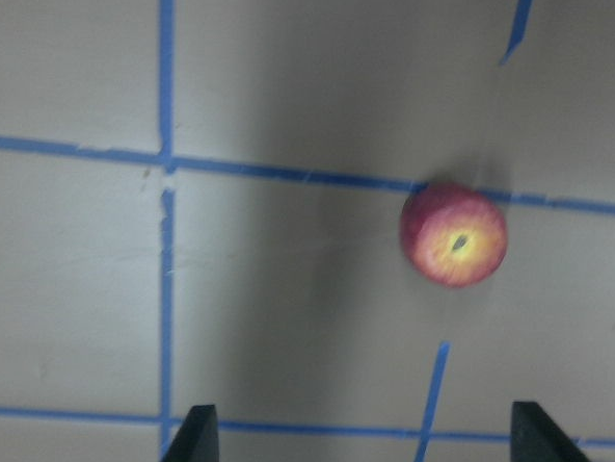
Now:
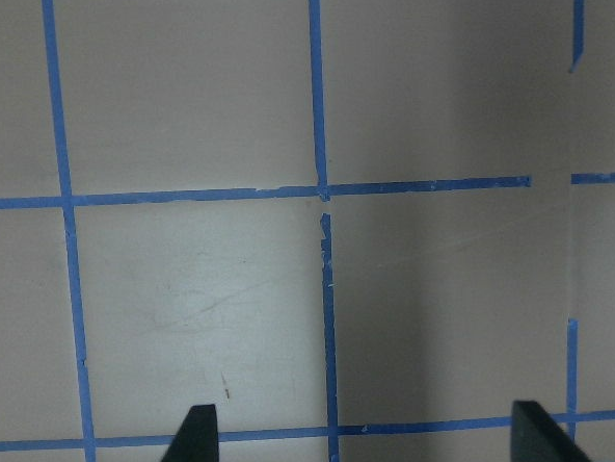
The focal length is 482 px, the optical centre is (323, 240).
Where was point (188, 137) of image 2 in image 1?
out of view
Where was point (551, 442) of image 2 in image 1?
on the gripper
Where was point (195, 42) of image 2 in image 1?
out of view
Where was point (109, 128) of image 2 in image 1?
out of view
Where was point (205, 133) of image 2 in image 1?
out of view
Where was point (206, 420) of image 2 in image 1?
on the gripper
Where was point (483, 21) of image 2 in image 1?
out of view
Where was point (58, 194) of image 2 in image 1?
out of view
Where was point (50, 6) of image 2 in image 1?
out of view
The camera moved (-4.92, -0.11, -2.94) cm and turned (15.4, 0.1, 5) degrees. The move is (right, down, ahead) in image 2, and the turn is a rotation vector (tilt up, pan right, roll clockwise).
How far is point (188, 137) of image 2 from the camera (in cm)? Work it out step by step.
Same point in image 1: out of view, so can't triangulate
Depth by eye: about 44.6 cm
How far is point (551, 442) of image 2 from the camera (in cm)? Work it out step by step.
Same point in image 1: it moves with the camera, so can't triangulate
Depth by eye: about 11.8 cm
